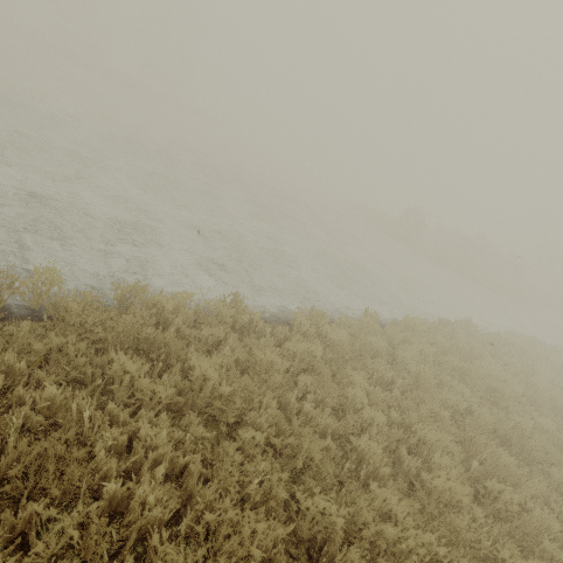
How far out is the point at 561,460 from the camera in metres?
7.99

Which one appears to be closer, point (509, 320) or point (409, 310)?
point (409, 310)

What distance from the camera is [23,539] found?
9.55ft

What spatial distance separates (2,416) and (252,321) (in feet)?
14.1

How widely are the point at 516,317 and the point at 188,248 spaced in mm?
22488

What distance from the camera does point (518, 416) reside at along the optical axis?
895cm

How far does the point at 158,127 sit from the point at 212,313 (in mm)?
24874

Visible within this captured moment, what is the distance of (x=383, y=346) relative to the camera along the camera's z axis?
826 cm

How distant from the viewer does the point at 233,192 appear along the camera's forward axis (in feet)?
59.1

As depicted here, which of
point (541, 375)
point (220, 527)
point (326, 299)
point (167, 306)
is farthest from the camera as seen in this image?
point (541, 375)

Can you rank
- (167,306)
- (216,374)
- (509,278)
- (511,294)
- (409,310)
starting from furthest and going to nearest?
1. (509,278)
2. (511,294)
3. (409,310)
4. (167,306)
5. (216,374)

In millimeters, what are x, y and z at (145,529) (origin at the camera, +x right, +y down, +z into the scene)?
(-1154, 2066, 3270)

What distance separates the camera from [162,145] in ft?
67.6

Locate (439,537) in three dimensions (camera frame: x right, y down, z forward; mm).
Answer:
(1707, 2770, 4476)

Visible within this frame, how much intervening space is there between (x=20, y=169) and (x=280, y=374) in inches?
331

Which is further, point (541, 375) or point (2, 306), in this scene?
point (541, 375)

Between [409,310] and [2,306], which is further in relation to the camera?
[409,310]

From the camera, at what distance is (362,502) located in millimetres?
4169

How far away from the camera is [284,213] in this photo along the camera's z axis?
19.3m

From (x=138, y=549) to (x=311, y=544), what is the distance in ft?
5.80

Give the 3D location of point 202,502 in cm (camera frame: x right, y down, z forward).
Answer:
(-72, 197, 351)
